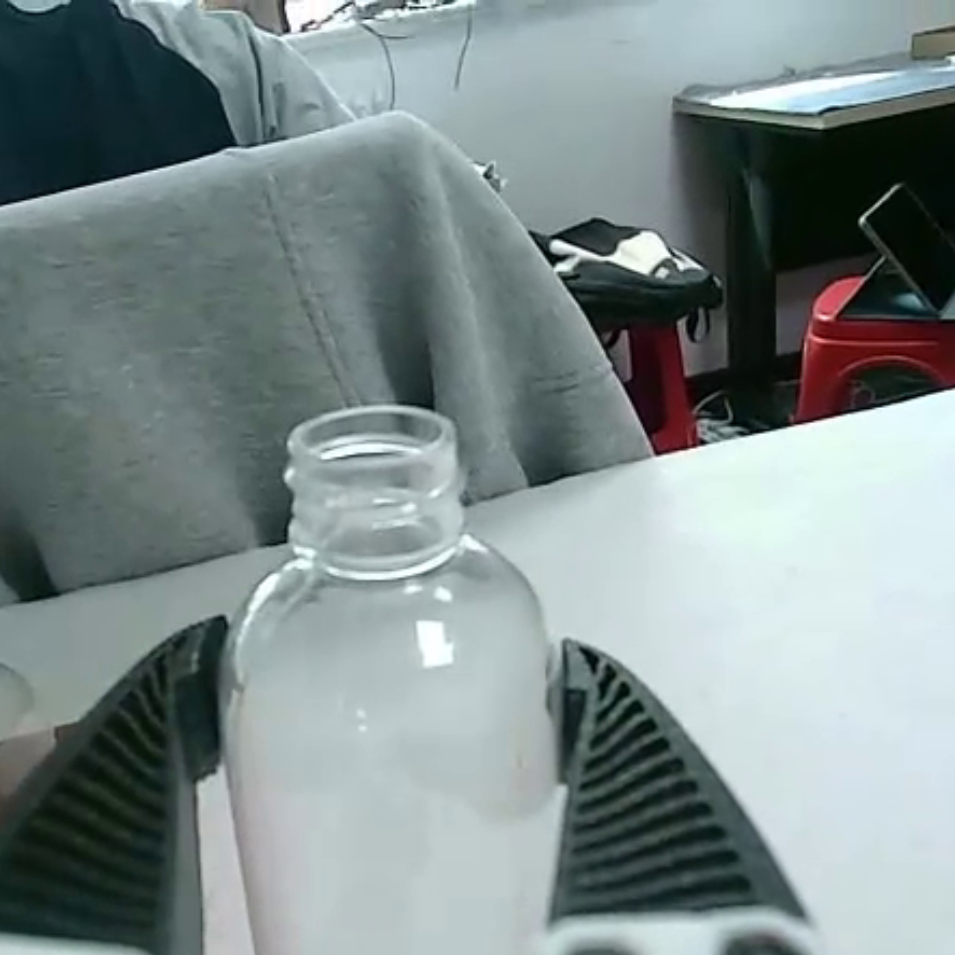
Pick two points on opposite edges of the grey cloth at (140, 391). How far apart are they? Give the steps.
True size: about 19.1 cm
Opposite edges: (90, 188), (182, 562)
Apparent size = sqrt((182 - 90)^2 + (562 - 188)^2) = 385 px
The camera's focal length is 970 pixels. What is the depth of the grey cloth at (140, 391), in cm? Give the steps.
Depth = focal length * true size / apparent size = 970 * 19.1 / 385 = 48.1 cm
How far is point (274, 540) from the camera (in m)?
0.535
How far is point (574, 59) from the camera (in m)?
2.179
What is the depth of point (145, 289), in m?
0.452
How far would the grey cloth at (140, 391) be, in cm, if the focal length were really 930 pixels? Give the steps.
Depth = focal length * true size / apparent size = 930 * 19.1 / 385 = 46.1 cm
